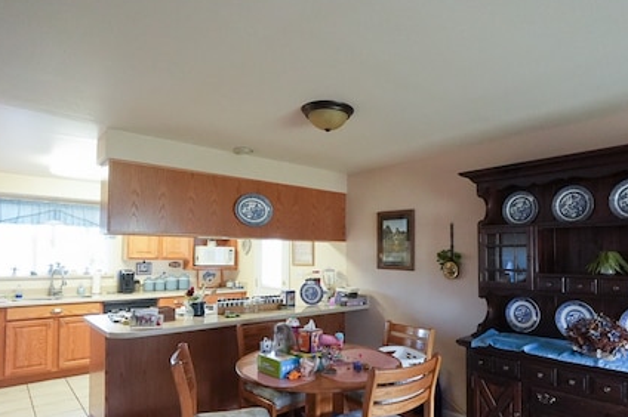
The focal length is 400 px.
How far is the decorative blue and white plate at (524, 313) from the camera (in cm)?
290.8
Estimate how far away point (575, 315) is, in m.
2.713
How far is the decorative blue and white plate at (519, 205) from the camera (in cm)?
287.1
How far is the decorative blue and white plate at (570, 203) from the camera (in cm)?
264.1
